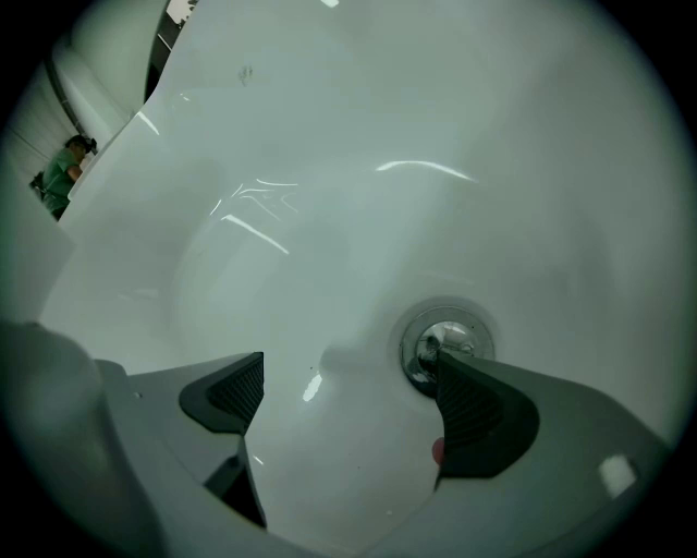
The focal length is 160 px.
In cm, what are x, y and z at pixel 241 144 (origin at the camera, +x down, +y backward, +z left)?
(-29.1, -26.5, 23.6)

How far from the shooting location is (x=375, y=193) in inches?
7.89

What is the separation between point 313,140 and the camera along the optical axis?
0.705 feet

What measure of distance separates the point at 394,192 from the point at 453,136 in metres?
0.10

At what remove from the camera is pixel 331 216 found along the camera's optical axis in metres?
0.23

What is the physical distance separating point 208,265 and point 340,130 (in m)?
0.38

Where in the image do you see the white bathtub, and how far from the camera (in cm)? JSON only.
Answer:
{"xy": [328, 153], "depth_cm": 22.2}

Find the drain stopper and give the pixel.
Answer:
(449,348)

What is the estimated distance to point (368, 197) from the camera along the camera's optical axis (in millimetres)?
204

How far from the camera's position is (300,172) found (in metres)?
0.26

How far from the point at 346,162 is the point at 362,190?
56 mm

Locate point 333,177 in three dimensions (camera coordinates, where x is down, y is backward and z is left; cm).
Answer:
(-15.5, -23.3, 2.3)

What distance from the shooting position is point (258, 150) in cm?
27.0

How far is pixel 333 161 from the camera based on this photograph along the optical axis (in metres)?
0.23

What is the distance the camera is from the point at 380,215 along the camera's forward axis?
0.19 metres

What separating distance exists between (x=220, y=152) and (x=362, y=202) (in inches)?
16.04
